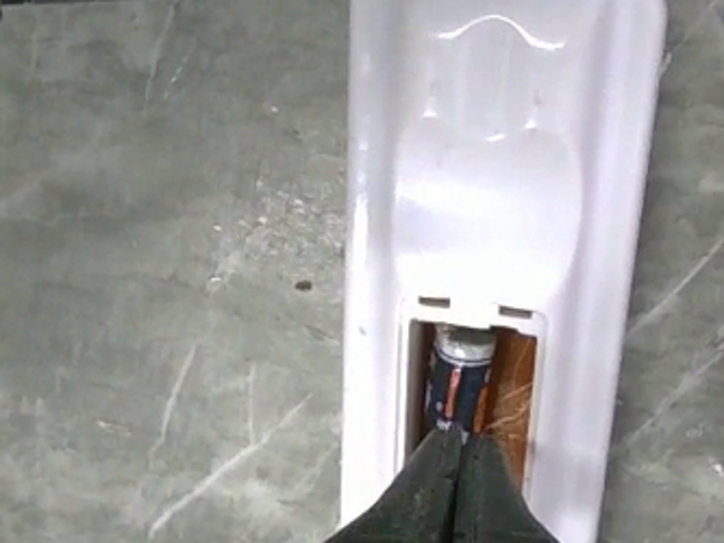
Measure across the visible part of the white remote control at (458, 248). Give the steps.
True size ≈ 5.1 cm
Endpoints: (346, 241), (633, 259)
Size in the image = √((633 - 346)² + (259 - 241)²) = 288 px
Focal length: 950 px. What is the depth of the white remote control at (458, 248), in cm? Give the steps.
Distance from the camera = focal length × true size / size in the image = 950 × 5.1 / 288 = 16.8 cm
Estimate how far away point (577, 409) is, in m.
0.172
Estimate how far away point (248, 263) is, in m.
0.182
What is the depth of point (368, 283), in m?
0.172
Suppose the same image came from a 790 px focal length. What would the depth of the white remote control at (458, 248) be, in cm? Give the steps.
Distance from the camera = focal length × true size / size in the image = 790 × 5.1 / 288 = 14.0 cm
